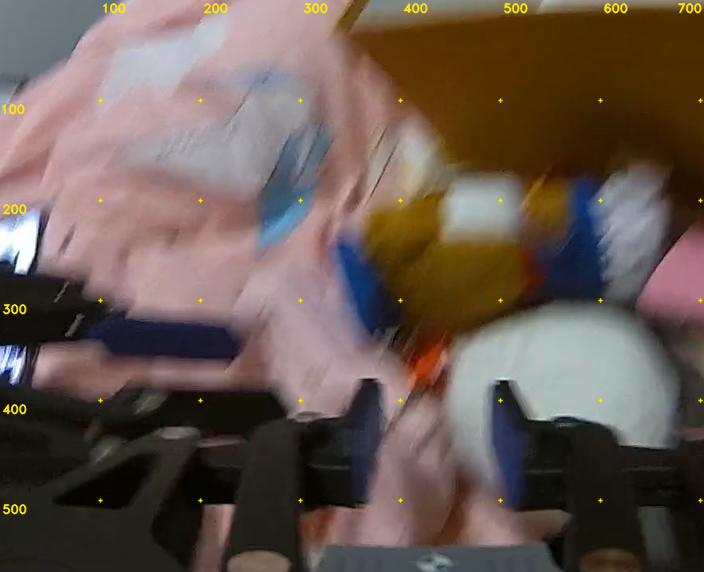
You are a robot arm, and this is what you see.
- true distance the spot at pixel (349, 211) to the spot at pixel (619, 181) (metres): 0.18
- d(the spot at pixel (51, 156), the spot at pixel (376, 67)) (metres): 0.23
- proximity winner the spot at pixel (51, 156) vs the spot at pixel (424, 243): spot at pixel (424, 243)
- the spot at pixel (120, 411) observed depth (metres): 0.14
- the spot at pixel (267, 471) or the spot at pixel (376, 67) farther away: spot at pixel (376, 67)
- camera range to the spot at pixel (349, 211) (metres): 0.35
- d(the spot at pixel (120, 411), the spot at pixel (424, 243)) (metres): 0.11
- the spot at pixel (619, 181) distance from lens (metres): 0.20
